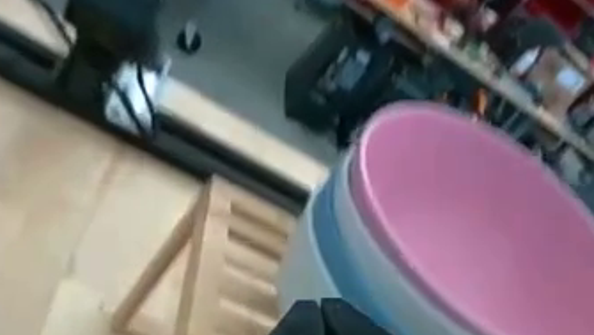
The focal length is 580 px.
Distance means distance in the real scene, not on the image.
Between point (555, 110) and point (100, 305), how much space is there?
3380 mm

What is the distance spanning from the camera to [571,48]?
3545 millimetres

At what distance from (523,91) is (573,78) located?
30.6cm

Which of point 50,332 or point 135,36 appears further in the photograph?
point 135,36

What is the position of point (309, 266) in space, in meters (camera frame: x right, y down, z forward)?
(0.005, 0.046, 0.264)

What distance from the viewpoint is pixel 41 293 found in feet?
1.417

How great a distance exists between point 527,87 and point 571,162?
717 millimetres

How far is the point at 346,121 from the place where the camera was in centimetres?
302.8

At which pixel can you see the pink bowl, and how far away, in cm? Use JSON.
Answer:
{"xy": [488, 257], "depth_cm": 32.6}

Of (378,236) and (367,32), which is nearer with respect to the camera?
(378,236)

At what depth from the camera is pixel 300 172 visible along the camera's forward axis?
0.805m

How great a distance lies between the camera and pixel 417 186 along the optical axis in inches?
12.80

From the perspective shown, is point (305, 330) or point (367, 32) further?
point (367, 32)

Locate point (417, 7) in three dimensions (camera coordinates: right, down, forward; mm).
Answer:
(605, -802, 3050)

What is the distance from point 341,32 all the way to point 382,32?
25.9 cm

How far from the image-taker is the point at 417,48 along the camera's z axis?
3.089 metres

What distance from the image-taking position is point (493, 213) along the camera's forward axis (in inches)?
13.00

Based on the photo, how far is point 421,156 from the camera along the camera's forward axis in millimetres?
319
